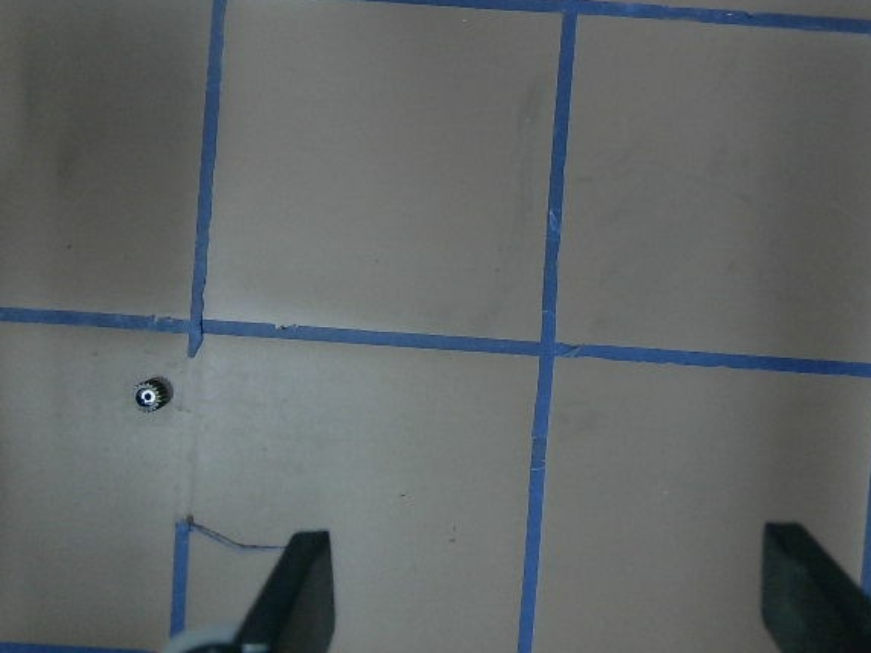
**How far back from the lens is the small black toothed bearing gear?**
49.0 centimeters.

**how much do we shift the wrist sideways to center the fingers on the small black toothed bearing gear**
Left: 24.5 centimeters.

